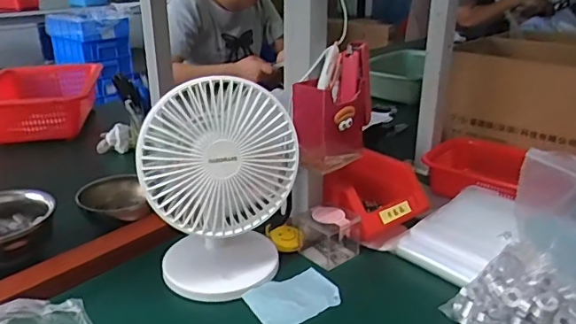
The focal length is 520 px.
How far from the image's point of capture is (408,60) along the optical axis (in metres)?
1.52

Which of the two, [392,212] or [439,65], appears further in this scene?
[439,65]

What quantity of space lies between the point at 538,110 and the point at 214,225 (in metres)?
0.44

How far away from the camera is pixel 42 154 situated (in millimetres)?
1044

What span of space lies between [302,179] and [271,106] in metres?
0.14

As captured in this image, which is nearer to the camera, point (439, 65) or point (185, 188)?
point (185, 188)

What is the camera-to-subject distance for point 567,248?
0.48 meters

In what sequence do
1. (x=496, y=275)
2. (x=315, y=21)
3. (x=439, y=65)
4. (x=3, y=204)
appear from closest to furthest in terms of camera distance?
1. (x=496, y=275)
2. (x=315, y=21)
3. (x=3, y=204)
4. (x=439, y=65)

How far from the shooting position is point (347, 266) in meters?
0.64

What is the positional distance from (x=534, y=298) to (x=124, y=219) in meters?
0.49

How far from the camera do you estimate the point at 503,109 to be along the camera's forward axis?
78.5 cm

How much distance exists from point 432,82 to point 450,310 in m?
0.39

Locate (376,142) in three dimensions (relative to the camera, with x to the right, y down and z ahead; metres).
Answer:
(0.182, -0.039, 1.075)

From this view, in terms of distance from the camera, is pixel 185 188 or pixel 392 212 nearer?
pixel 185 188

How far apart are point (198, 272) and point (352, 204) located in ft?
0.66

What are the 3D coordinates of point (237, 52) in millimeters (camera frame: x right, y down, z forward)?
(-152, -327, 1554)

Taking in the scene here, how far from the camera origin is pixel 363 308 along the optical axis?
0.61m

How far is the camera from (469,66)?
0.85 meters

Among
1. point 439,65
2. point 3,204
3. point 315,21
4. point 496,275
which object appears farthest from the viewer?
point 439,65

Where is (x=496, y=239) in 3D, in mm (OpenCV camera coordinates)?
(240, 89, 599)

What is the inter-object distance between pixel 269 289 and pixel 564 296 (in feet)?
0.96

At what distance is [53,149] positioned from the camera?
3.435ft

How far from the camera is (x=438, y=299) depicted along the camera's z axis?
580 mm
